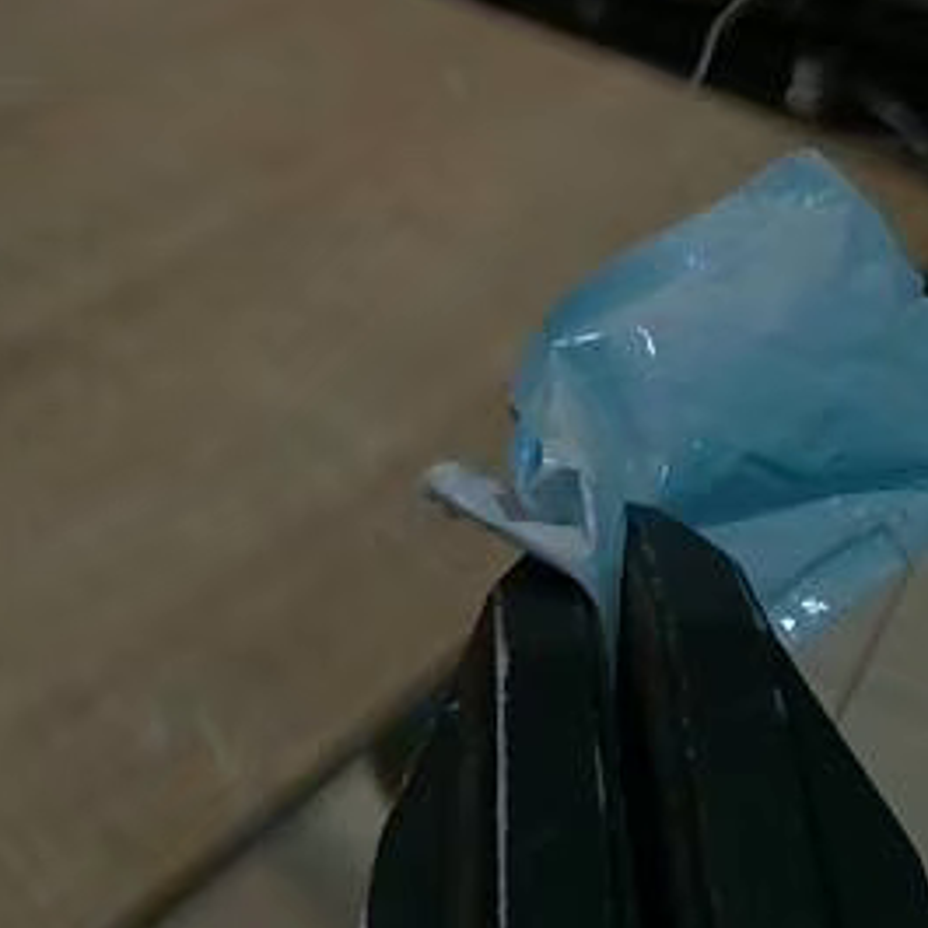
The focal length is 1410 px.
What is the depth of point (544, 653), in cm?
8.5
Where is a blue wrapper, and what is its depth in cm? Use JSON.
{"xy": [768, 400], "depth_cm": 12.2}
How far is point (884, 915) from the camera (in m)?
0.070
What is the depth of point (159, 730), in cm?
23.8
